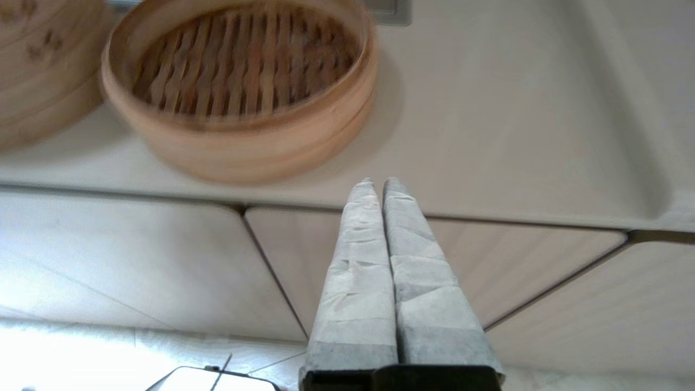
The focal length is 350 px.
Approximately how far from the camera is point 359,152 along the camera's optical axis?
1.273ft

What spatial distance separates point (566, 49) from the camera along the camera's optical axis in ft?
1.507

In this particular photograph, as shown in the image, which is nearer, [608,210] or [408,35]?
[608,210]

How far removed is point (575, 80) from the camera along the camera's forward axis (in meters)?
0.434

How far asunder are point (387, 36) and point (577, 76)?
0.248 meters

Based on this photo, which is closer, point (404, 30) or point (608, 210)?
point (608, 210)

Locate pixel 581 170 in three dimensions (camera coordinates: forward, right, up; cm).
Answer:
(37.3, 24.7, 2.8)

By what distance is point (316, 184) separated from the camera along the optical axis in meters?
0.365

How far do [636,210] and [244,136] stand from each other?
0.384m

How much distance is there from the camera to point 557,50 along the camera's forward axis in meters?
0.460

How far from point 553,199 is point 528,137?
0.081m

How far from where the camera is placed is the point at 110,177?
1.191 ft

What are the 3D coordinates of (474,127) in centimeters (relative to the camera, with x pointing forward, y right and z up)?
(40.5, 14.3, 8.0)

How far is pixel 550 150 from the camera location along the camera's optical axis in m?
0.387

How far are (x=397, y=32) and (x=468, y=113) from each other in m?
0.165

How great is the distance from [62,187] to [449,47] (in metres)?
0.487

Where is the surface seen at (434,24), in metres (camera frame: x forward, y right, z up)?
(0.490, 0.118, 0.242)

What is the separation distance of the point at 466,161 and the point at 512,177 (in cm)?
5.0

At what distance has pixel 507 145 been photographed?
0.393 meters

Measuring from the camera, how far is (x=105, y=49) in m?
0.353
